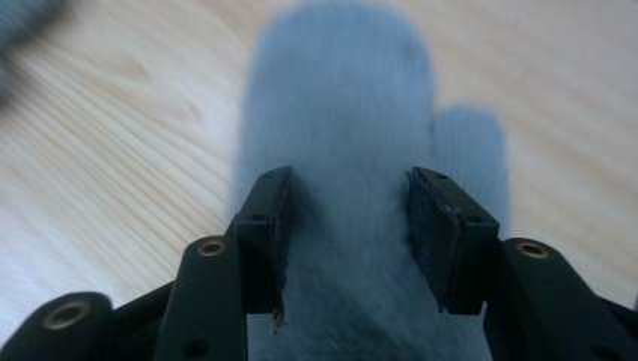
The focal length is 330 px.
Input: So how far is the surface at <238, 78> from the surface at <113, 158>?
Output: The surface at <238, 78> and the surface at <113, 158> sit about 6.6 centimeters from each other.
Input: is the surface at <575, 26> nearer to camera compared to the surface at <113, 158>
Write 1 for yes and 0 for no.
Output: 0
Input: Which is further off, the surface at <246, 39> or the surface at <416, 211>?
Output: Of the surface at <246, 39> and the surface at <416, 211>, the one with the larger depth is the surface at <246, 39>.
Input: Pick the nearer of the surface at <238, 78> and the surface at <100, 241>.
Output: Between the surface at <238, 78> and the surface at <100, 241>, the one closer to the camera is the surface at <100, 241>.
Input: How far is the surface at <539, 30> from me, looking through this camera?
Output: The surface at <539, 30> has a depth from the camera of 19.2 centimeters.
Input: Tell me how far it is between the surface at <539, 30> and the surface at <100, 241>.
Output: A straight line from the surface at <539, 30> to the surface at <100, 241> would be 25.1 centimeters long.
